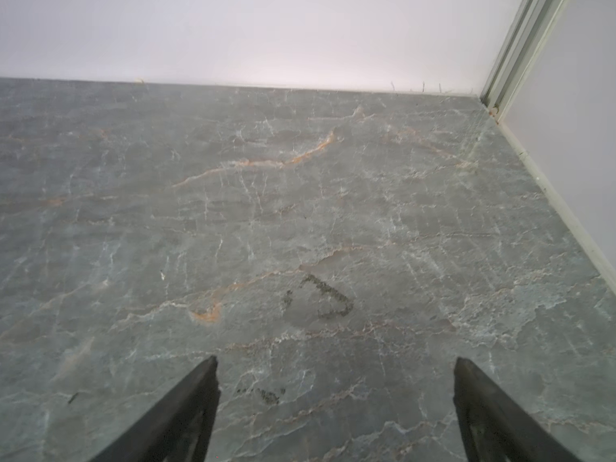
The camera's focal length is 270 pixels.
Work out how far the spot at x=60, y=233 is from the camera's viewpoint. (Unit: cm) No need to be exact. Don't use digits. Twenty-four centimetres
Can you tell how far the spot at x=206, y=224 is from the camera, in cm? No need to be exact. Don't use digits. Twenty-four centimetres
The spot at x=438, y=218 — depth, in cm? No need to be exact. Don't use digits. Twenty-four centimetres
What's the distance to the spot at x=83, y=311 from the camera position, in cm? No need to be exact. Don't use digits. Twenty centimetres
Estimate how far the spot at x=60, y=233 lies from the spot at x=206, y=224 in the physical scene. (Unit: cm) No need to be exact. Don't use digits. Eleven centimetres
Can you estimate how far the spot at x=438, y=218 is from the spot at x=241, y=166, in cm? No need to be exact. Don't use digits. Twenty centimetres
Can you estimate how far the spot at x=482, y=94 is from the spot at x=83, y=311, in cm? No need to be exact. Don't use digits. Fifty-four centimetres
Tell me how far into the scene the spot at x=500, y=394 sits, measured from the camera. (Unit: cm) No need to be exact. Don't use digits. Seven centimetres
